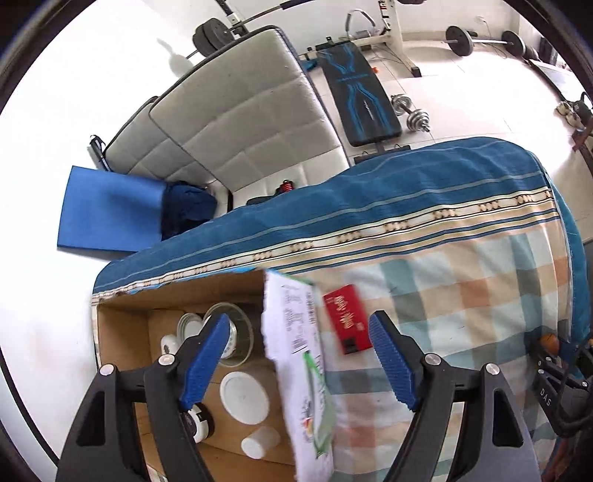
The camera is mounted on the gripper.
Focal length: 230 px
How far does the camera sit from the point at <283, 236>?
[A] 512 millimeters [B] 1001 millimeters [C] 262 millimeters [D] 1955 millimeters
C
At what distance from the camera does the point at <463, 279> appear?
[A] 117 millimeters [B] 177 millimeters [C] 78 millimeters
B
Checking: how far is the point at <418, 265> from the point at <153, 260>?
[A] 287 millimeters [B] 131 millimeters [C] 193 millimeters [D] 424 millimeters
D
